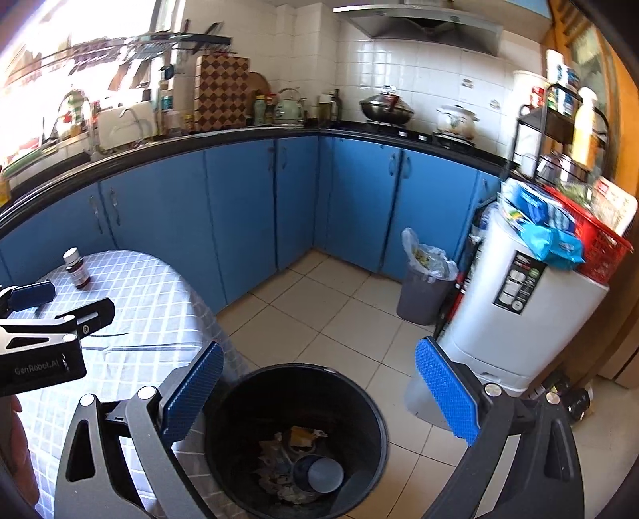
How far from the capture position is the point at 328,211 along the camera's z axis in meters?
1.400

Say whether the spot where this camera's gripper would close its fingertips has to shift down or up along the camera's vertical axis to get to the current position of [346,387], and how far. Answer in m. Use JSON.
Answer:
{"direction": "down", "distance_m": 0.122}

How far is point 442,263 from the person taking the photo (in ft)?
3.277

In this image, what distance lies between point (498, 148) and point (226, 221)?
1615 millimetres

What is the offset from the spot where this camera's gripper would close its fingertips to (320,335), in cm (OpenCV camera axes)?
(0.4, 24.4, 92.7)

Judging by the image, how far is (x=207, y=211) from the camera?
2.674ft

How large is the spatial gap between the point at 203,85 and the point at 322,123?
847 mm

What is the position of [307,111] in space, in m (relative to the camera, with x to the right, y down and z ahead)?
(-0.076, -1.065, 1.381)

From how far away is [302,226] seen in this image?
1.392m

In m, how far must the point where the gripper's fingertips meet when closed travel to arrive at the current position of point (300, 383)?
0.245

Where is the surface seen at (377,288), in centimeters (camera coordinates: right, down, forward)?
(32.4, 9.2, 134.8)

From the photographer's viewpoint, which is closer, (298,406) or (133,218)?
(298,406)

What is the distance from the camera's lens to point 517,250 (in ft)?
1.163

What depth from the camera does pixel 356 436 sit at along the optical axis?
12.86 inches

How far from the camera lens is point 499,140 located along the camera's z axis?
1.063m

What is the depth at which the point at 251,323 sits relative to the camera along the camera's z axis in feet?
3.537

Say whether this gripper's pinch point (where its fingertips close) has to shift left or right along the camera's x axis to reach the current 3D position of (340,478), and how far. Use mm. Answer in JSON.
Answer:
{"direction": "right", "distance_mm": 37}

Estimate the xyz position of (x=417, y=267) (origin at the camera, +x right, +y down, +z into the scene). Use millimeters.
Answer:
(418, -17, 992)

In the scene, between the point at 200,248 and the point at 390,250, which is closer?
the point at 200,248

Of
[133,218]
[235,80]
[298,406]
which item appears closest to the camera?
[298,406]

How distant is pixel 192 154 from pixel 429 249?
1.091 metres

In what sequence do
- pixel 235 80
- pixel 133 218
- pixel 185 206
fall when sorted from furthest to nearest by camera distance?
pixel 235 80 > pixel 185 206 > pixel 133 218

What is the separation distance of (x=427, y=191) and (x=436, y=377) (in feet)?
3.738

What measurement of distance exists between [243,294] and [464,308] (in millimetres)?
972

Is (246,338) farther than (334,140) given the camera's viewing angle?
No

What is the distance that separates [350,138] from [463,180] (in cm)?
59.4

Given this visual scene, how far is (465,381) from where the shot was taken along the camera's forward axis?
73 millimetres
